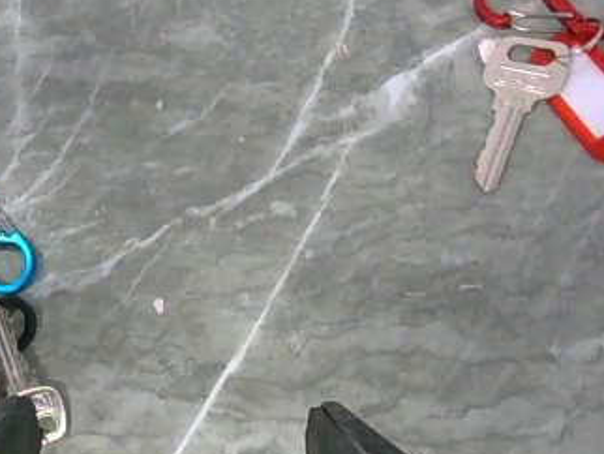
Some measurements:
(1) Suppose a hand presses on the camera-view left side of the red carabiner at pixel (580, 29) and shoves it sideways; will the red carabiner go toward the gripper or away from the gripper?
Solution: away from the gripper
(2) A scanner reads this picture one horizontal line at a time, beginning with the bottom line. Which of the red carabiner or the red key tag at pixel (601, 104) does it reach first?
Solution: the red key tag
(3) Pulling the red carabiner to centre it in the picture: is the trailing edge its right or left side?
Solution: right
